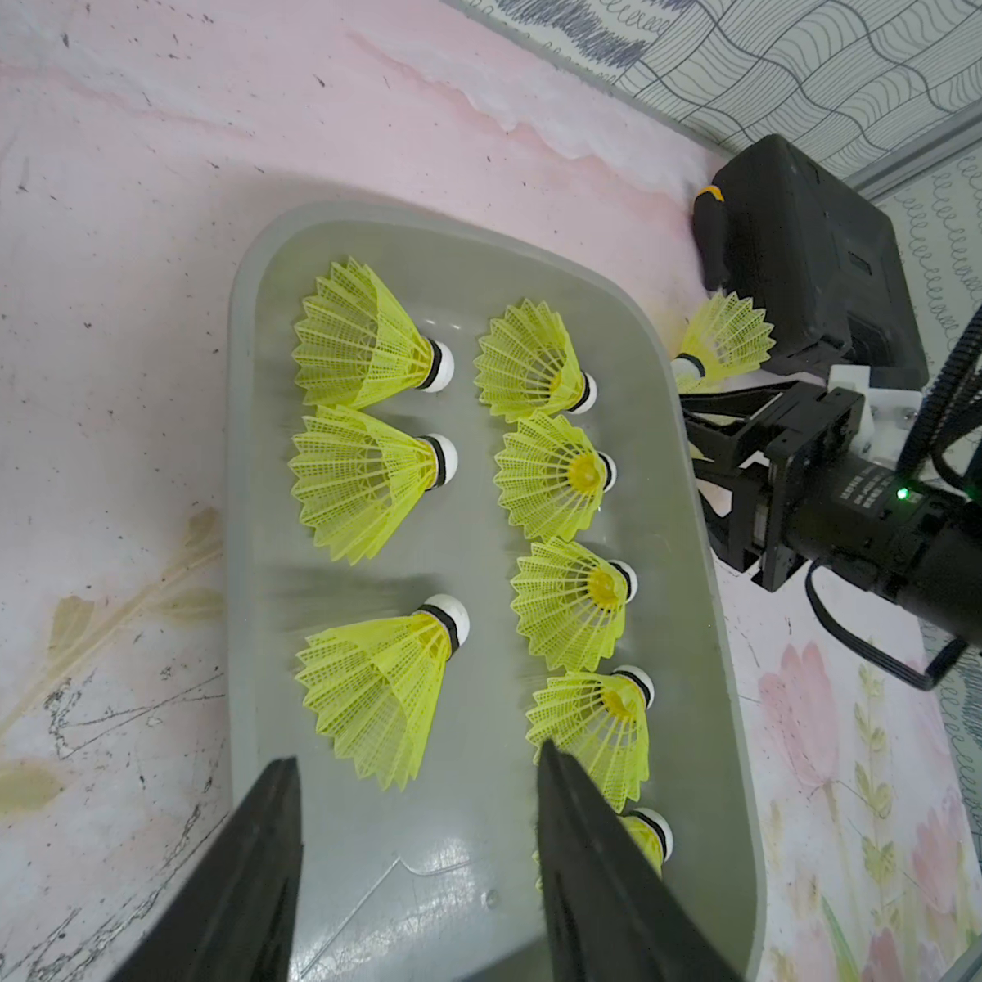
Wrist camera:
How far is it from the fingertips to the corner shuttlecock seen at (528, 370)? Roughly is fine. Around 25 cm
